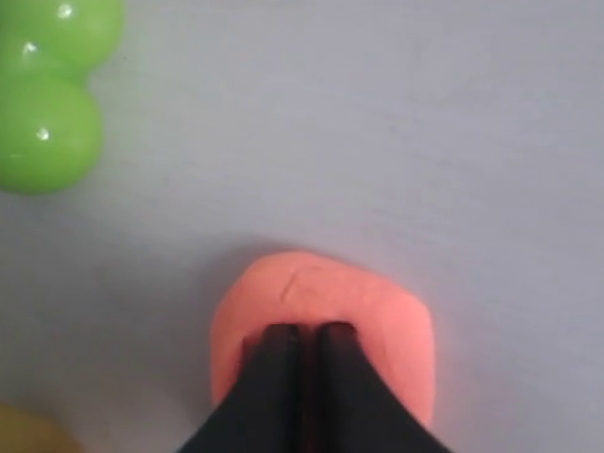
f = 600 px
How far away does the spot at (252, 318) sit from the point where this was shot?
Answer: Roughly 12.4 centimetres.
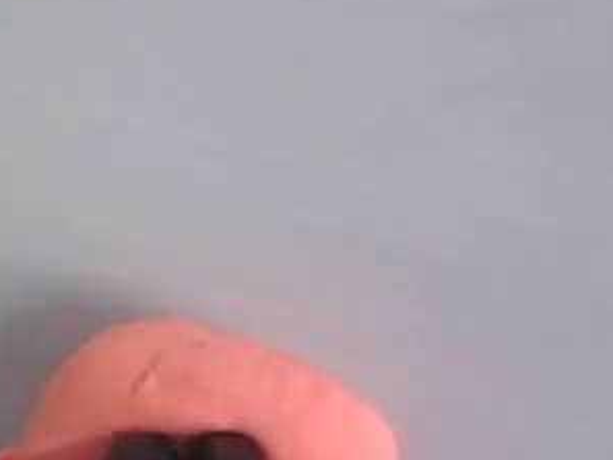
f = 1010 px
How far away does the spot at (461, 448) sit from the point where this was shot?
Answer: Roughly 13.9 centimetres.
